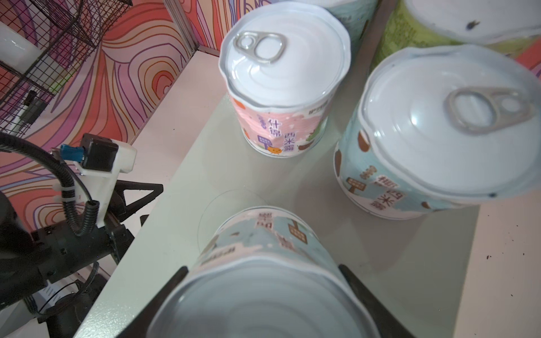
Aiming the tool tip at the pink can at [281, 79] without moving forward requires 0.01 meters to the right and 0.08 meters up.
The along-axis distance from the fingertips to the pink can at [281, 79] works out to 0.05 meters.
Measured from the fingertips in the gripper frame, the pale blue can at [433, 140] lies 0.08 meters to the right, 0.06 meters up and 0.02 meters forward.
